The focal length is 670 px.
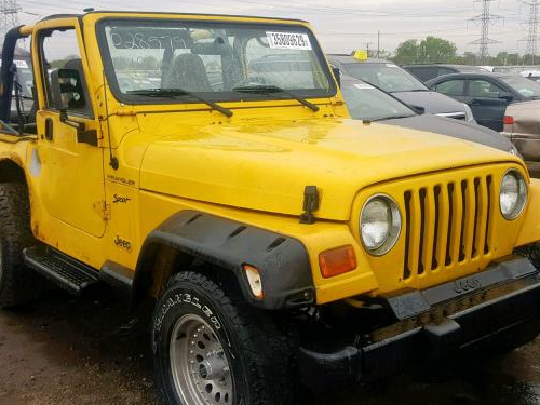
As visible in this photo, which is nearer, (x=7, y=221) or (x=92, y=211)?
(x=92, y=211)

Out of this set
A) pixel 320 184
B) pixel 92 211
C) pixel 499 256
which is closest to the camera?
pixel 320 184

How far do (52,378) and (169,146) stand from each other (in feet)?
5.12

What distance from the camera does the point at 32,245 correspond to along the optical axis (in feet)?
15.1

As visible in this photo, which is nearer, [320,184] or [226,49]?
[320,184]

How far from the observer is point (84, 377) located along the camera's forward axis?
3817 millimetres

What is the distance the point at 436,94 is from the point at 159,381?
25.3 ft

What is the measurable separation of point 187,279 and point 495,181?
1.45m

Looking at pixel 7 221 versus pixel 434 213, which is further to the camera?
pixel 7 221

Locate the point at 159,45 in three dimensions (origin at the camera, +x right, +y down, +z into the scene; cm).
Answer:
(-63, -89, 384)

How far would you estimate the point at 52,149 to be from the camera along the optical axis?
13.4ft

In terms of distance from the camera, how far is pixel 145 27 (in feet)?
12.6

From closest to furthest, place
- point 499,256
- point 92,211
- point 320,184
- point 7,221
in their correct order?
point 320,184 < point 499,256 < point 92,211 < point 7,221

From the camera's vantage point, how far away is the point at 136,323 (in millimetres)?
4548

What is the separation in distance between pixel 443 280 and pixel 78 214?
2107 mm

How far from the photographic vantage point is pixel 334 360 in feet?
7.93

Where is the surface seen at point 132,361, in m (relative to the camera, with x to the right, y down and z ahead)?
(-0.82, 0.94, 4.00)

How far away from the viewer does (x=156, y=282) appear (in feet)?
11.0

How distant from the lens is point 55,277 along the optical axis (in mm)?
3994

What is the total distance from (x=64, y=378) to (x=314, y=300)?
201cm

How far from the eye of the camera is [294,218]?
8.85 ft

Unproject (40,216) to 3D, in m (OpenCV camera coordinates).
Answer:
(-1.47, 0.09, 4.34)

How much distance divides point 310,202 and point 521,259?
1202 mm
